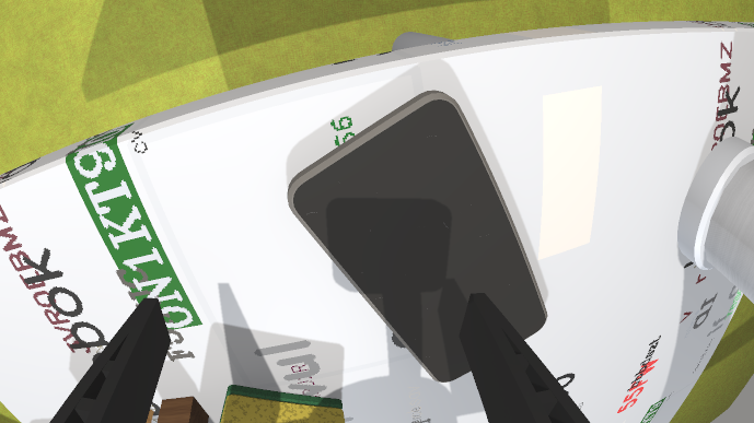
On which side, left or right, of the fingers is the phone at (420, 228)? right
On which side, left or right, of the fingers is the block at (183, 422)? left
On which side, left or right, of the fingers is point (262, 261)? left
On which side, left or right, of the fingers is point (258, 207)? left
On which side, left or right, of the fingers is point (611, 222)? right
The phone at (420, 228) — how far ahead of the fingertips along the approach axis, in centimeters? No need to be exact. 5 cm
